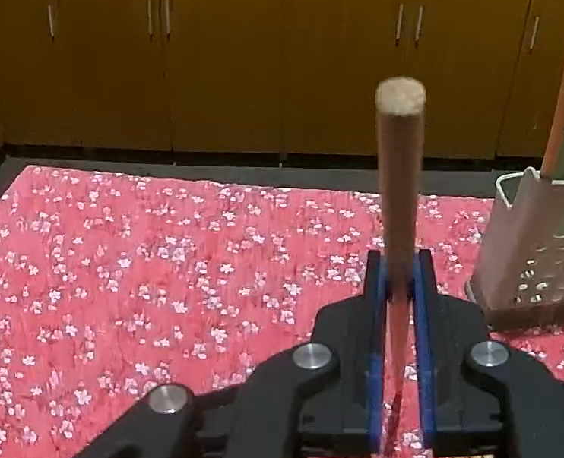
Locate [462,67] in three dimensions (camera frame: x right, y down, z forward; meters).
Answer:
(0.558, -0.506, 1.322)

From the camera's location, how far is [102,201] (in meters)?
0.445

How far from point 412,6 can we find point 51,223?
118.5 centimetres

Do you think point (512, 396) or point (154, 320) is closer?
point (512, 396)

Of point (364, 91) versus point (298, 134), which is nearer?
point (364, 91)

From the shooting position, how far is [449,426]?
0.064 metres

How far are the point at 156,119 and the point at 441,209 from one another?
1290 mm

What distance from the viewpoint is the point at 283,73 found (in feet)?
4.558

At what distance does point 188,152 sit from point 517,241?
4.759ft

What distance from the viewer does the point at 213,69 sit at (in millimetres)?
1398

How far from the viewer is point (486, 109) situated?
141.4cm

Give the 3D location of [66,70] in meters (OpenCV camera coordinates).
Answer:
(-0.770, -0.494, 1.426)

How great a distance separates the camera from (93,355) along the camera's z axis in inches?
12.39

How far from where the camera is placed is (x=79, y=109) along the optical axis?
1.527 meters

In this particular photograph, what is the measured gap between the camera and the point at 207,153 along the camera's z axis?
1617 mm

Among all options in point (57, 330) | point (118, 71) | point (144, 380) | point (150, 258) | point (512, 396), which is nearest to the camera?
point (512, 396)

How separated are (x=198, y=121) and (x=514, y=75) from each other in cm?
106.9

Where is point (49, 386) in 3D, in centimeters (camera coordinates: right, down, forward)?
(-17.0, 11.5, 29.1)

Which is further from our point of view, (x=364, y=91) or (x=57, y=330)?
(x=364, y=91)

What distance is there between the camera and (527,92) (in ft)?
4.440

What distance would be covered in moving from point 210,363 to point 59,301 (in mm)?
140

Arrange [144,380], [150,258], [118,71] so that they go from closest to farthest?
1. [144,380]
2. [150,258]
3. [118,71]

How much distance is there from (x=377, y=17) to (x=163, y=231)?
43.35 inches
